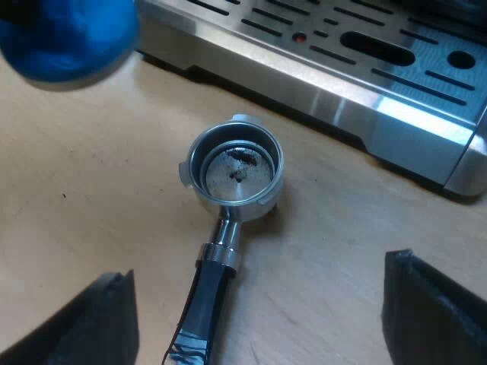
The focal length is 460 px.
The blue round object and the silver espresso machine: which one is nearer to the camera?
the blue round object
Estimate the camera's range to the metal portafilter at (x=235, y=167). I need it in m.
around 0.302 m
